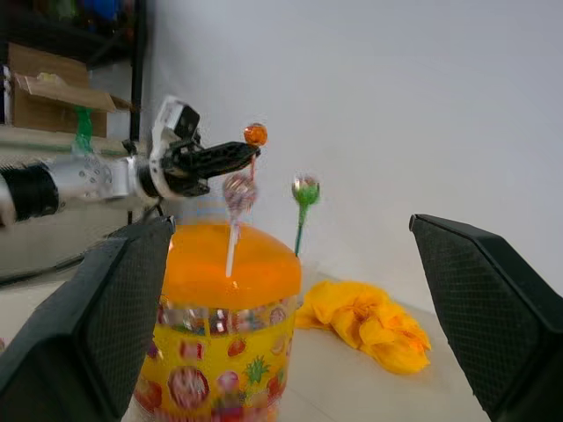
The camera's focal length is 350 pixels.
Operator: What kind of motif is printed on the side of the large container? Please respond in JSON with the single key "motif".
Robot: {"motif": "fruit"}
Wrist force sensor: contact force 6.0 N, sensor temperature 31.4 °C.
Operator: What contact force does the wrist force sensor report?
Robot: 6.0 N
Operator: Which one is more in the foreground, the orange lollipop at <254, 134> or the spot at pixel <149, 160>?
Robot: the orange lollipop at <254, 134>
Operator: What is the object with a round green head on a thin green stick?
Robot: A green lollipop
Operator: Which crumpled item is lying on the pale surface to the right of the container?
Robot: A crumpled orange-yellow item
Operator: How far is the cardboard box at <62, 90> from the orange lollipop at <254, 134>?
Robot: approximately 34.3 inches
